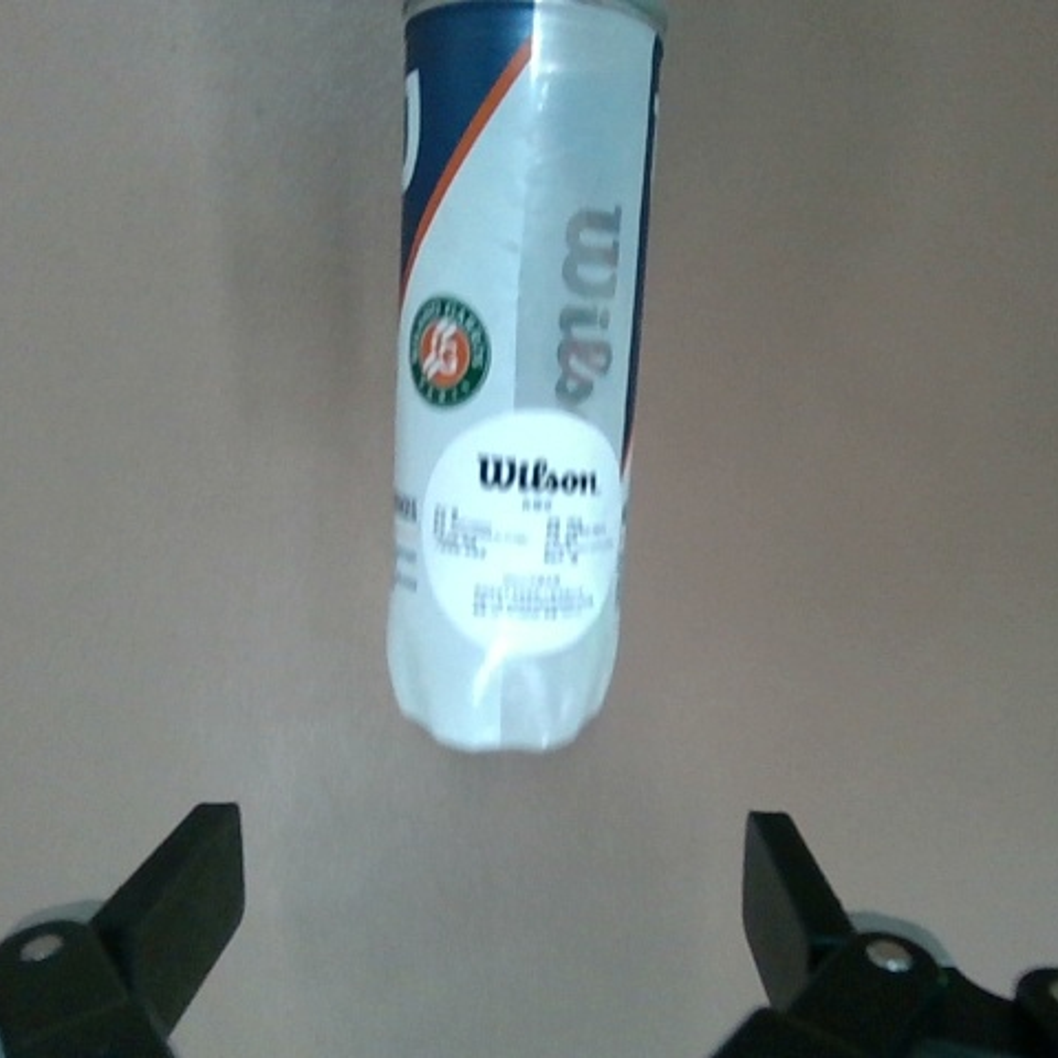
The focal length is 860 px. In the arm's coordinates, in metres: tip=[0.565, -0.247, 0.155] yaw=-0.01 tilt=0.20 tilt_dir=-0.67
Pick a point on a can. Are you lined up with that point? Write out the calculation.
Can: at (530, 93)
Spot straight below the gripper: (464, 688)
Gap right in the picture ≈ 0.022 m
Gap up in the picture ≈ 0.159 m
Picture right, in the arm's axes = (cos(yaw), sin(yaw)) = (cos(-0.01), sin(-0.01)) = (1.000, -0.010)
Picture up, in the arm's axes = (-sin(yaw), cos(yaw)) = (0.010, 1.000)
Move = gap right × picture right + gap up × picture up = 0.022 × (1.000, -0.010) + 0.159 × (0.010, 1.000) = (0.024, 0.159) m
Goal = tip + move = (0.565, -0.247) + (0.024, 0.159) = (0.589, -0.088) m
Length of the move = √(0.024² + 0.159²) = 0.161 m
Lined up (within 0.02 m)? 0.161 ≥ 0.02, so no
